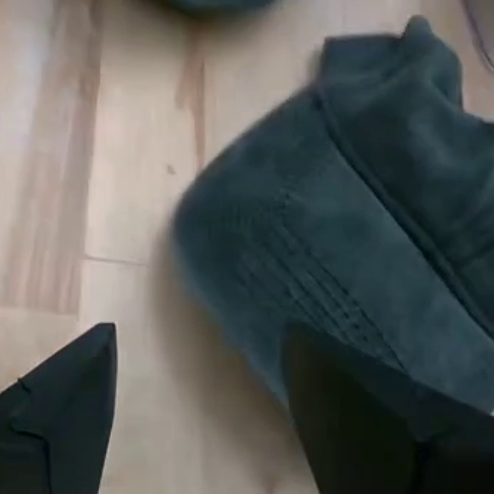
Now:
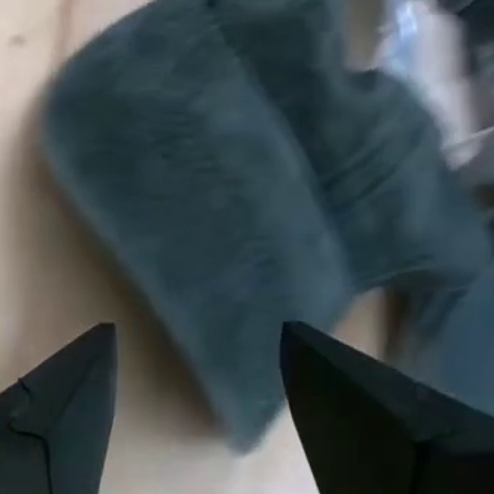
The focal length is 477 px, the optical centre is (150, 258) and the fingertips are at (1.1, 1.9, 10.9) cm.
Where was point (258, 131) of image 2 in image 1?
[353, 211]
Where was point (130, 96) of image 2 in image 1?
[239, 199]
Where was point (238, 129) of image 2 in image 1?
[333, 211]
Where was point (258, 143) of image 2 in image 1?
[355, 221]
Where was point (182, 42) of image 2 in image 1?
[287, 146]
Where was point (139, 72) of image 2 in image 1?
[248, 178]
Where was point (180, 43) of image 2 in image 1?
[285, 147]
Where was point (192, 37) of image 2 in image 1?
[297, 140]
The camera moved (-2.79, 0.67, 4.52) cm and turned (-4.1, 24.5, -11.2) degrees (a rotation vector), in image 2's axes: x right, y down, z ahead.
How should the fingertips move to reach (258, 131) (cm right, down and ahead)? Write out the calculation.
In image 1: (353, 211)
Lens distortion: small
Without the rotation = (353, 211) rotated by (4.1, -24.5, 11.2) degrees = (148, 200)
Shift in x = 148 − 258 = -110 px
Pixels from centre = 148 − 150 = -2 px
Depth = (focal length × move right − pixels from centre × move ahead) / shift = (477 × (-2.79) − (-2) × 4.52) / (-110) = (-1330.83 − (-9.04)) / (-110) = -1321.79 / (-110) = 12.0 cm
Right of the camera = (x − centre x) × depth / focal length = (258 − 150) × 12.0 / 477 = 2.7 cm
Down from the camera = (y − centre y) × depth / focal length = (131 − 258) × 12.0 / 477 = -3.2 cm
From the fingertips = (right, down, depth) − fingertips = (2.7, -3.2, 12.0) − (1.1, 1.9, 10.9) = (1.6, -5.1, 1.1) cm
Would closing now pinch that exact spot? no
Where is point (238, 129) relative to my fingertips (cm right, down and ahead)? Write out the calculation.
In image 1: (333, 211)
Lens distortion: small
Without the rotation = (333, 211) rotated by (4.1, -24.5, 11.2) degrees = (131, 195)
Shift in x = 131 − 238 = -107 px
Pixels from centre = 131 − 150 = -19 px
Depth = (focal length × move right − pixels from centre × move ahead) / shift = (477 × (-2.79) − (-19) × 4.52) / (-107) = (-1330.83 − (-85.88)) / (-107) = -1244.95 / (-107) = 11.6 cm
Right of the camera = (x − centre x) × depth / focal length = (238 − 150) × 11.6 / 477 = 2.1 cm
Down from the camera = (y − centre y) × depth / focal length = (129 − 258) × 11.6 / 477 = -3.1 cm
From the fingertips = (right, down, depth) − fingertips = (2.1, -3.1, 11.6) − (1.1, 1.9, 10.9) = (1.0, -5.0, 0.7) cm
Would closing now pinch that exact spot? no
